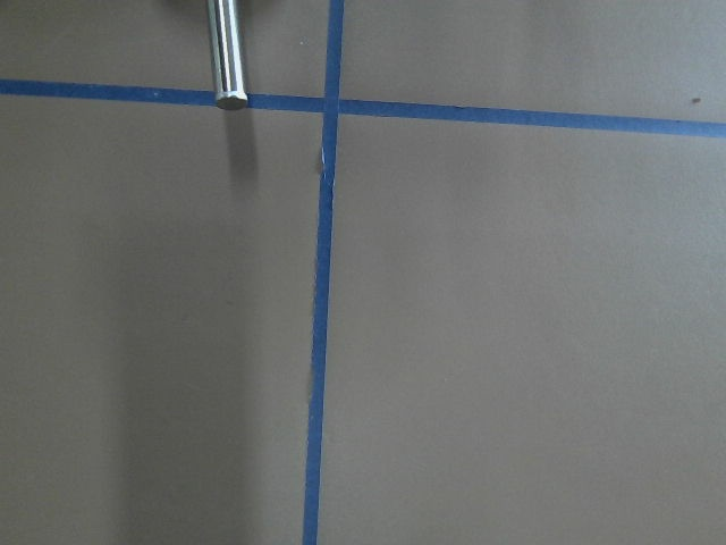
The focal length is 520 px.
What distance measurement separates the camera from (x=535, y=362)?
1.215 ft

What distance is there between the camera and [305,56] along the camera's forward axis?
359 mm

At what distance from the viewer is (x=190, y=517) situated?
360 mm

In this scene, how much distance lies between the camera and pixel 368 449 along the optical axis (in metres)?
0.365

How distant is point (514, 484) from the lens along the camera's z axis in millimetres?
370

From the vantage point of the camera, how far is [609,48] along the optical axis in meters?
0.370

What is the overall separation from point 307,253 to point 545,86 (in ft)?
0.666

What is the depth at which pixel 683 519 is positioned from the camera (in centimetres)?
37.7

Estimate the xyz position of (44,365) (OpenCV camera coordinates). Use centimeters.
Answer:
(-21.6, 6.4, 35.4)

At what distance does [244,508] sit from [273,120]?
0.876 feet

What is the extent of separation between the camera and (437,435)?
1.205 ft

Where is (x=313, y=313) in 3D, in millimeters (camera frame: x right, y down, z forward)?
(-35, 30, 362)

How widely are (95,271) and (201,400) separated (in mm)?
112

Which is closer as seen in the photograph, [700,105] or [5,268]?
[5,268]

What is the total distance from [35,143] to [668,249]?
44.3cm

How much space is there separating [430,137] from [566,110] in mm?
99

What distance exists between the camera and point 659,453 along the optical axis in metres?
0.375

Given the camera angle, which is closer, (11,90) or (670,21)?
(11,90)

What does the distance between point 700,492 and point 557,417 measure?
12.0cm

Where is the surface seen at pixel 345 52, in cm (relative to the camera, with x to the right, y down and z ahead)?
(-1.3, -15.0, 36.1)

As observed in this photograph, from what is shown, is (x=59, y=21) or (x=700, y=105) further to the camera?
(x=700, y=105)
